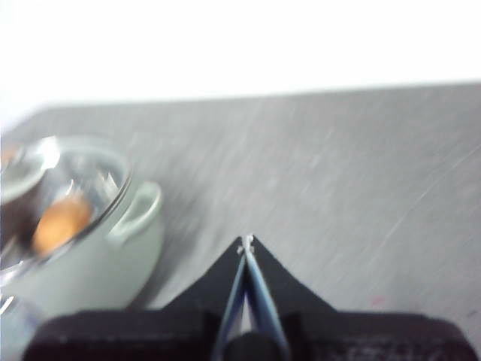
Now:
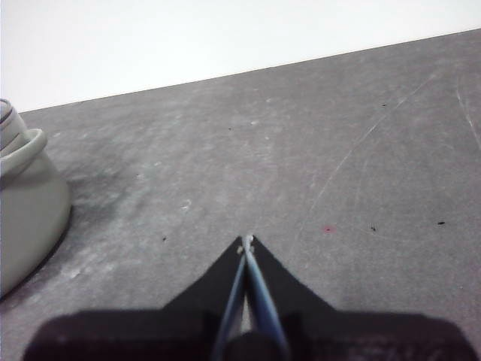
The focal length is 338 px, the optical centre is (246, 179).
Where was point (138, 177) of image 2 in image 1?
[212, 208]
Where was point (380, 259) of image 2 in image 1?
hidden
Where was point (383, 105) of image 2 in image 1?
[441, 162]
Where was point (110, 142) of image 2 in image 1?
[184, 159]
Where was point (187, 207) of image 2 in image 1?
hidden
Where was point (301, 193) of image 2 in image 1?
[357, 255]
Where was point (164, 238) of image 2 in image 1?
hidden
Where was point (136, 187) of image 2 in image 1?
[212, 217]
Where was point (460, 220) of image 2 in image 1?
out of view
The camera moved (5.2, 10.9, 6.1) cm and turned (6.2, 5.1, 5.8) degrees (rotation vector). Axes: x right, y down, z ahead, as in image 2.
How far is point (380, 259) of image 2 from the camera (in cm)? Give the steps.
Same point in image 1: hidden, so can't triangulate
Depth ≈ 25.9 cm
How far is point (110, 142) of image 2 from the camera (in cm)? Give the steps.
Same point in image 1: (184, 159)
Lens distortion: small
Corrected for the turn = (184, 159) rotated by (-6.2, -5.1, -5.8) degrees = (152, 204)
Disparity in y = 204 - 142 = 62 px
Pixels from centre = 204 - 179 = 25 px
Depth = (focal length * move down - pixels from centre * move ahead) / disparity = (338 * 10.9 - 25 * 6.1) / 62 = (3684.2 - 152.5) / 62 = 3531.7 / 62 = 57.0 cm
